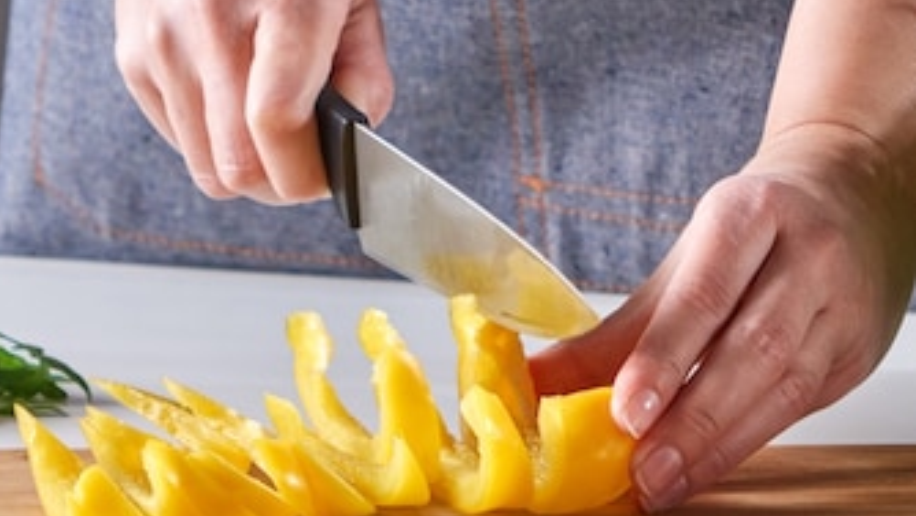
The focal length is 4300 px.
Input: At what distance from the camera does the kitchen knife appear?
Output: ~4.7 ft
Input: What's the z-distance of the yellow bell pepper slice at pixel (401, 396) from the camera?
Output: ~4.3 ft
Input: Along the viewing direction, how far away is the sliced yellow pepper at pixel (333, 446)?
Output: ~4.3 ft
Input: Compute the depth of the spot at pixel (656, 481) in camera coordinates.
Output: ~4.3 ft
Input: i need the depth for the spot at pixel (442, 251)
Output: ~4.7 ft
